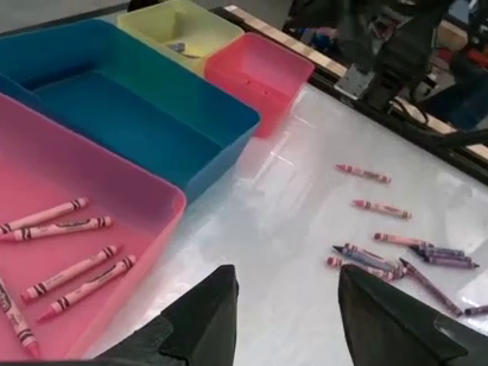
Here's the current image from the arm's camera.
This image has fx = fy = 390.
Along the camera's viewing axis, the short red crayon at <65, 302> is 29.2 centimeters out.
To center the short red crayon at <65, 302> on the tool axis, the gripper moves 15.3 centimeters to the left and 10.5 centimeters down.
